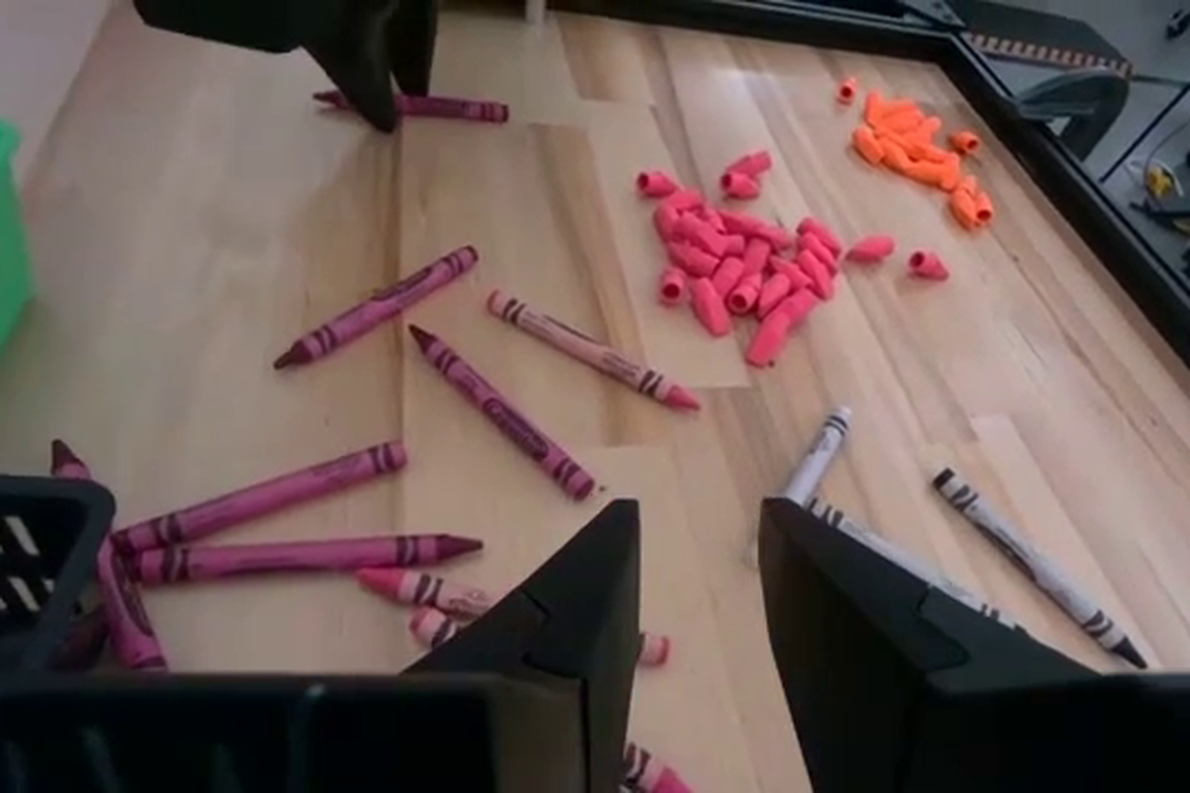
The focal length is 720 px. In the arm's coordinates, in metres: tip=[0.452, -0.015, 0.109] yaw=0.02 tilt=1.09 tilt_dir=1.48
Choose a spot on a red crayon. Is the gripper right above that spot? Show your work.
Red crayon: pixel (166, 565)
Going straight down, the gripper lands at: (589, 738)
Offset right in the image ≈ -0.118 m
Offset up in the image ≈ 0.034 m
Image right, in the arm's axes = (cos(yaw), sin(yaw)) = (cos(0.02), sin(0.02)) = (1.000, 0.020)
Image up, in the arm's axes = (-sin(yaw), cos(yaw)) = (-0.020, 1.000)
Move = offset right × image right + offset up × image up = -0.118 × (1.000, 0.020) + 0.034 × (-0.020, 1.000) = (-0.119, 0.032) m
New position = tip + move = (0.452, -0.015) + (-0.119, 0.032) = (0.333, 0.017) m
Distance to move = √((-0.119)² + 0.032²) = 0.123 m
Lined up (within 0.02 m)? 0.123 ≥ 0.02, so no
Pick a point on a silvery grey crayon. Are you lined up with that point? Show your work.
Silvery grey crayon: pixel (1032, 562)
Going straight down, the gripper lands at: (589, 738)
Offset right in the image ≈ 0.159 m
Offset up in the image ≈ 0.069 m
Image right, in the arm's axes = (cos(yaw), sin(yaw)) = (cos(0.02), sin(0.02)) = (1.000, 0.020)
Image up, in the arm's axes = (-sin(yaw), cos(yaw)) = (-0.020, 1.000)
Move = offset right × image right + offset up × image up = 0.159 × (1.000, 0.020) + 0.069 × (-0.020, 1.000) = (0.158, 0.072) m
New position = tip + move = (0.452, -0.015) + (0.158, 0.072) = (0.610, 0.057) m
Distance to move = √(0.158² + 0.072²) = 0.174 m
Lined up (within 0.02 m)? 0.174 ≥ 0.02, so no
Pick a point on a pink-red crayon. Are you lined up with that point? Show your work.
Pink-red crayon: pixel (386, 305)
Going straight down, the gripper lands at: (589, 738)
Offset right in the image ≈ -0.085 m
Offset up in the image ≈ 0.144 m
Image right, in the arm's axes = (cos(yaw), sin(yaw)) = (cos(0.02), sin(0.02)) = (1.000, 0.020)
Image up, in the arm's axes = (-sin(yaw), cos(yaw)) = (-0.020, 1.000)
Move = offset right × image right + offset up × image up = -0.085 × (1.000, 0.020) + 0.144 × (-0.020, 1.000) = (-0.088, 0.142) m
New position = tip + move = (0.452, -0.015) + (-0.088, 0.142) = (0.364, 0.127) m
Distance to move = √((-0.088)² + 0.142²) = 0.167 m
Lined up (within 0.02 m)? 0.167 ≥ 0.02, so no
